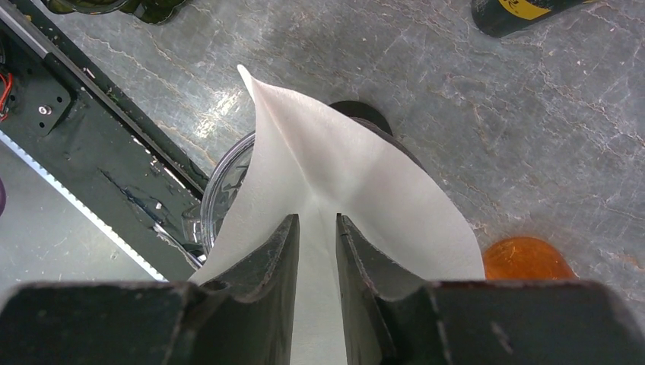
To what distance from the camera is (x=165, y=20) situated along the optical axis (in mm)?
322

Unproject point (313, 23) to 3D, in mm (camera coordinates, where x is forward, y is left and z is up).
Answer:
(307, 7, 150)

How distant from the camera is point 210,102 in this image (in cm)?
34.2

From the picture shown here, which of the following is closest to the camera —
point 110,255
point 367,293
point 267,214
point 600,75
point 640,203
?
point 367,293

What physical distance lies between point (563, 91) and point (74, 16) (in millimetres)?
485

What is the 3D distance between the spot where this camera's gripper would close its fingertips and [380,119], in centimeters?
19.3

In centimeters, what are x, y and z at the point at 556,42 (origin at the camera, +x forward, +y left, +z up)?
(28.6, -20.7, 12.4)

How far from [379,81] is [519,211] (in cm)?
19.6

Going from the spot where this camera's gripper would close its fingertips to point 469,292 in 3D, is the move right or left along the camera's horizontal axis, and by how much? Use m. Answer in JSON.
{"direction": "right", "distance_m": 0.017}

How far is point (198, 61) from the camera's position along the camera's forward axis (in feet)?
1.08

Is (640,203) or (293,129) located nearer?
(293,129)

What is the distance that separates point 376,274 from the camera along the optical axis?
0.08 m

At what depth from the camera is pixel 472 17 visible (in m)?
0.29

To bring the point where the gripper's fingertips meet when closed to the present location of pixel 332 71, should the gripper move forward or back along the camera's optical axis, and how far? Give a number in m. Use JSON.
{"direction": "forward", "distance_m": 0.168}

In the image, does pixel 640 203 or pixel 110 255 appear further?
pixel 110 255

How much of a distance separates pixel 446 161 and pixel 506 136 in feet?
0.20

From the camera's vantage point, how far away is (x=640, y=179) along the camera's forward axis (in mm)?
311

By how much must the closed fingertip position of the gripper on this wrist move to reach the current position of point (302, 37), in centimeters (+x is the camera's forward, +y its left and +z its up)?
(16.2, 1.6, 15.6)

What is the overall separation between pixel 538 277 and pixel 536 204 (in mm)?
72

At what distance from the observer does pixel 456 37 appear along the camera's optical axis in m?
0.29

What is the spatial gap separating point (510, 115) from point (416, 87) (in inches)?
3.66

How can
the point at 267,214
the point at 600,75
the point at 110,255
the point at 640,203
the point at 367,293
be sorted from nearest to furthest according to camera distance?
the point at 367,293
the point at 267,214
the point at 600,75
the point at 640,203
the point at 110,255

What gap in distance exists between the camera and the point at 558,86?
296 millimetres

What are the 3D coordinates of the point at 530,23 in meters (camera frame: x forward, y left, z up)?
(0.223, -0.144, 0.110)

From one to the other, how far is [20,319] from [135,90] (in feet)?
1.23

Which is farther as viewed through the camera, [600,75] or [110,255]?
[110,255]

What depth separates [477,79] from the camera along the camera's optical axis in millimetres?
303
